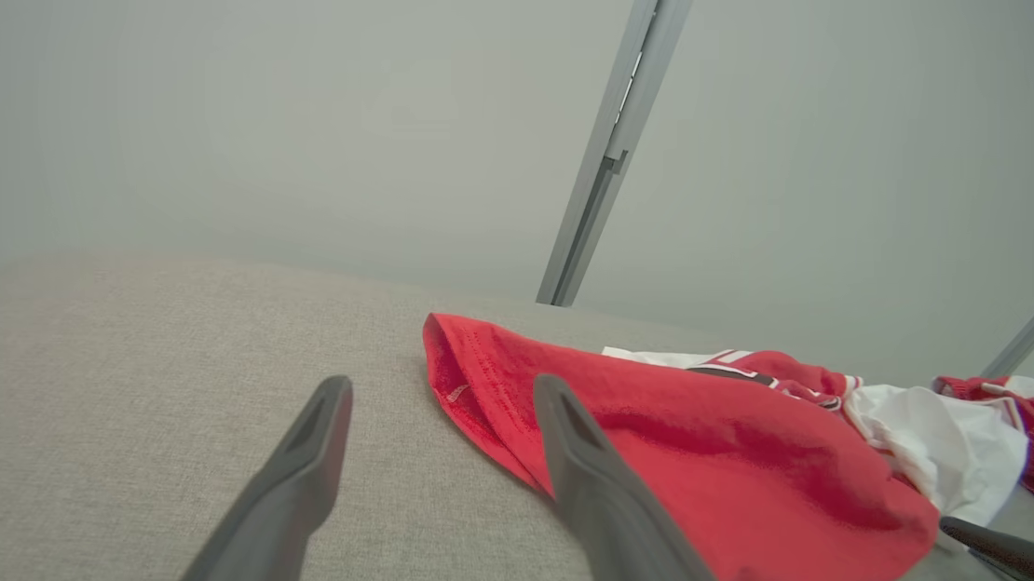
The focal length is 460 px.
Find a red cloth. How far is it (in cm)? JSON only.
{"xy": [809, 529], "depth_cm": 22.3}
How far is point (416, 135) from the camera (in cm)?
63.0
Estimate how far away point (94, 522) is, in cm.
18.0
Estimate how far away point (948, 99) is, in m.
0.638
